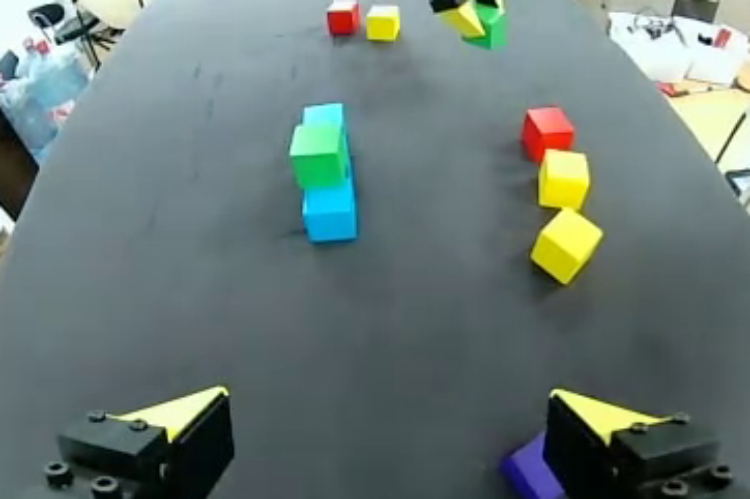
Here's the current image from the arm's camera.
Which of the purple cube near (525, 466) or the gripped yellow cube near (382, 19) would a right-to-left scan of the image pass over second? the gripped yellow cube
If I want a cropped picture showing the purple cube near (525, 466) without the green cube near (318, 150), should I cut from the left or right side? left
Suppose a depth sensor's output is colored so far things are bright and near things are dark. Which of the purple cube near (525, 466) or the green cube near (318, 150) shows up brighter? the green cube
